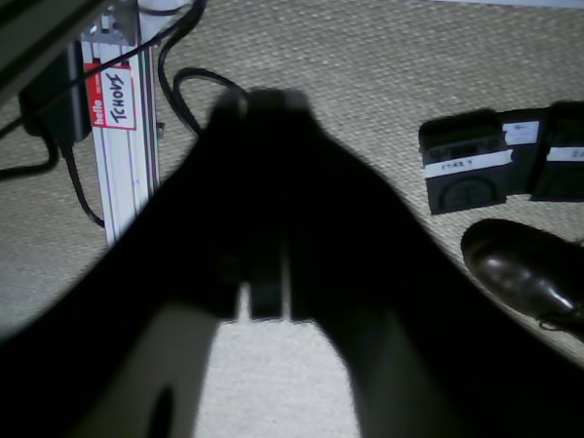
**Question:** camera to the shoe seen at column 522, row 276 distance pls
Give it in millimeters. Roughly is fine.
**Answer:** About 716mm.

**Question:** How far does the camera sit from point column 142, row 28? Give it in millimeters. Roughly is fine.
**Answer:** About 542mm.

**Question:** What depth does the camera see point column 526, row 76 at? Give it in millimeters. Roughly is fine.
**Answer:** About 618mm.

